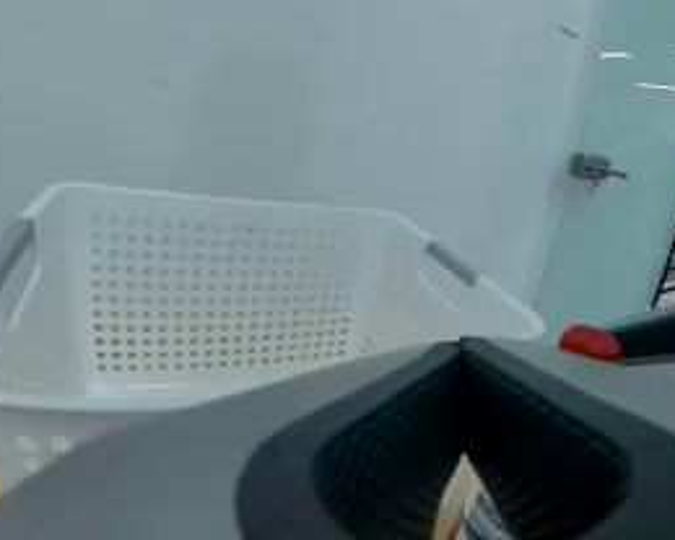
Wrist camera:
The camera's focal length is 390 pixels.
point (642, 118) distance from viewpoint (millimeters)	1051
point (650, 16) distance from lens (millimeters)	859
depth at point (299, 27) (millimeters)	734
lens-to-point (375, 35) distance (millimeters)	775
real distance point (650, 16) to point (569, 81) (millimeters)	454
